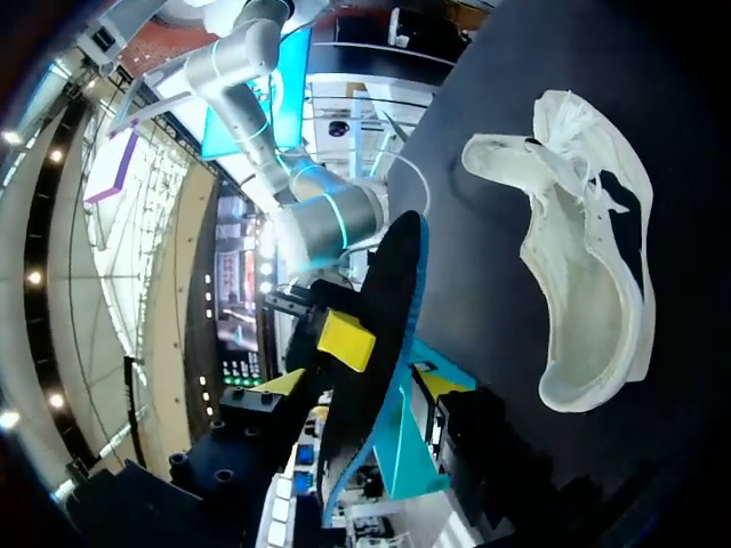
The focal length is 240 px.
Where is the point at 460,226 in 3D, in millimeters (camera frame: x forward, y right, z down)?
(442, 193, -105)

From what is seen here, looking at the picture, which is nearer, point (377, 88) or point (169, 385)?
point (377, 88)

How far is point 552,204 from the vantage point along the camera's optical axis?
13.5cm

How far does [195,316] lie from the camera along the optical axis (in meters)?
5.165

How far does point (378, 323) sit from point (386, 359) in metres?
0.020

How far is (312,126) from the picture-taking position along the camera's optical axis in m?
3.284

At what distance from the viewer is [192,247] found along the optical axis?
16.409ft

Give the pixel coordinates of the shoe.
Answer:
[583,285]

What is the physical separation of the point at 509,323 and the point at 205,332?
6999mm

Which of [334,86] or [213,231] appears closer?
[334,86]

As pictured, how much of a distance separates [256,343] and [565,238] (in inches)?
281.50

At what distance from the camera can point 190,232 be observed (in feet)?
16.038

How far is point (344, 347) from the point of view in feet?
0.424

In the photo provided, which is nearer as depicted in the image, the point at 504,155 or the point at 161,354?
the point at 504,155

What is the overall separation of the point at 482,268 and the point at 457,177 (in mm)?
201

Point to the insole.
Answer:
[388, 285]

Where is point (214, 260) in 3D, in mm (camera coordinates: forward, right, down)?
(5805, -4141, -529)

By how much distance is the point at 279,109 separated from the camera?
1118mm

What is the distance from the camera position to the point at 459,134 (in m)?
0.399
